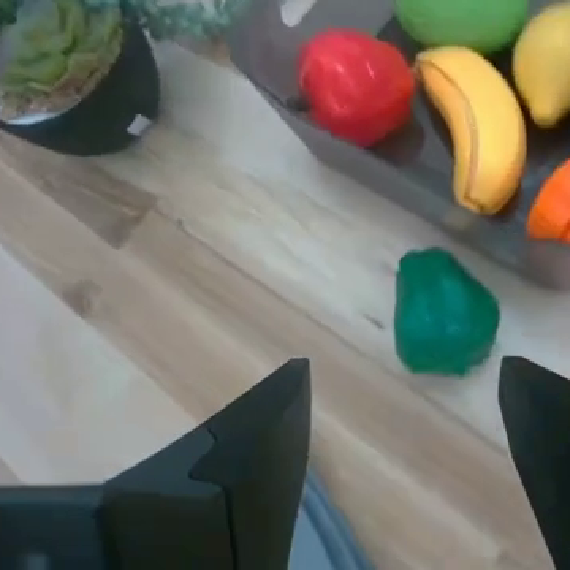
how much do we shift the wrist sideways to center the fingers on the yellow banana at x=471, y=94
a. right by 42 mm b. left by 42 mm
a. right by 42 mm

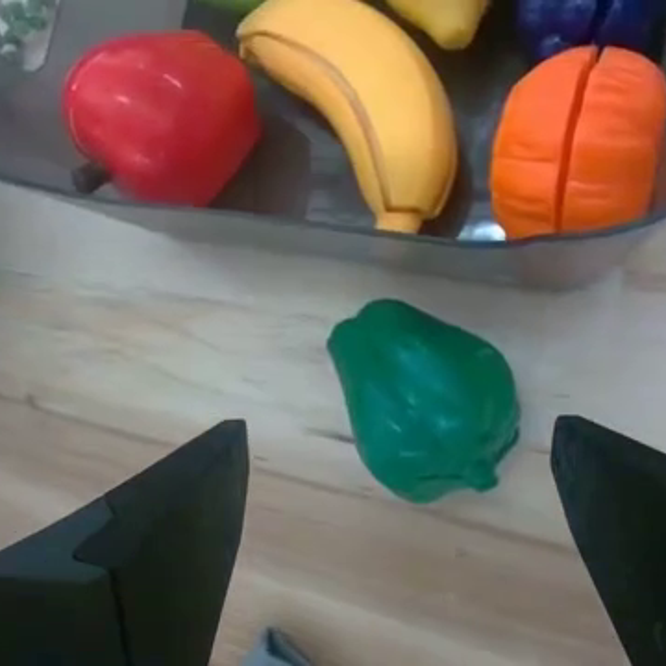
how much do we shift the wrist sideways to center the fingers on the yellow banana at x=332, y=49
Left by 14 mm.

